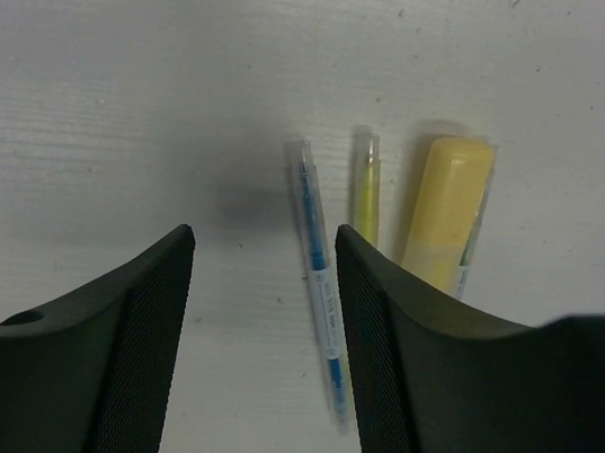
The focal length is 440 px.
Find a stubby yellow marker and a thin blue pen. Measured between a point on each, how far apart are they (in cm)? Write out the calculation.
Stubby yellow marker: at (445, 210), depth ≈ 16.6 cm
Thin blue pen: at (320, 273), depth ≈ 18.6 cm
Difference across the image ≈ 5.4 cm
Depth difference = 18.6 − 16.6 = 2.0 cm
Distance = √(difference across the image² + depth difference²) = √(5.4² + 2.0²) = 5.8 cm
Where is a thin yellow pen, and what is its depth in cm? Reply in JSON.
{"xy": [366, 200], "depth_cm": 17.6}
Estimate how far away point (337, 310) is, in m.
0.196
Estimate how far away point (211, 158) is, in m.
0.163
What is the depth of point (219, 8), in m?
0.145
